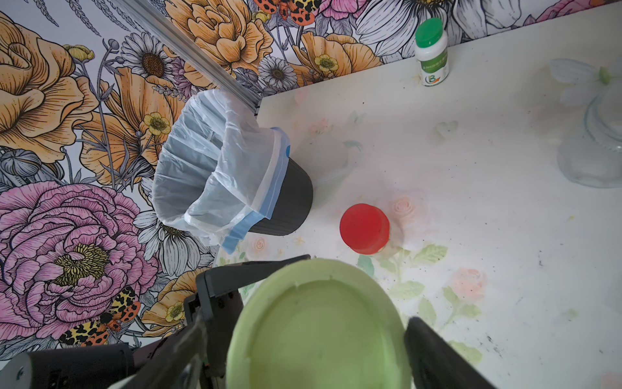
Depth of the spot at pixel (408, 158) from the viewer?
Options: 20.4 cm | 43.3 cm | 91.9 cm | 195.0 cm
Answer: 43.3 cm
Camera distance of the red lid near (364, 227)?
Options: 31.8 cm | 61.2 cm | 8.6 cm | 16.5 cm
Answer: 31.8 cm
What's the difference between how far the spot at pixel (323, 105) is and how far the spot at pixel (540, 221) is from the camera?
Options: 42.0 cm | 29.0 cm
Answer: 29.0 cm
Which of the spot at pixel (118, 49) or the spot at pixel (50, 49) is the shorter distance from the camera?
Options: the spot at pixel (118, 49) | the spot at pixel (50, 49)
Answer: the spot at pixel (50, 49)
